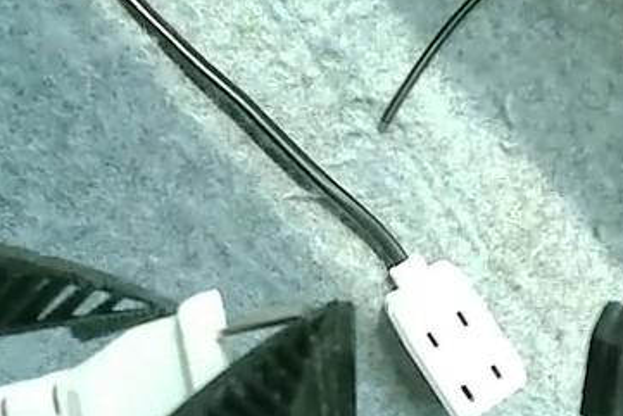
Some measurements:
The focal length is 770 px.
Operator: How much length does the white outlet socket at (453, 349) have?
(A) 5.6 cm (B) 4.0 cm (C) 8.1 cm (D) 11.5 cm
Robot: (A) 5.6 cm
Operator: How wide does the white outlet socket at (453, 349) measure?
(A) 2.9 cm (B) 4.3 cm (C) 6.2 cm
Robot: (A) 2.9 cm
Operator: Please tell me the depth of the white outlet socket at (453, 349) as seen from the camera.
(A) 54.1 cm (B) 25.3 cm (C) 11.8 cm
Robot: (B) 25.3 cm
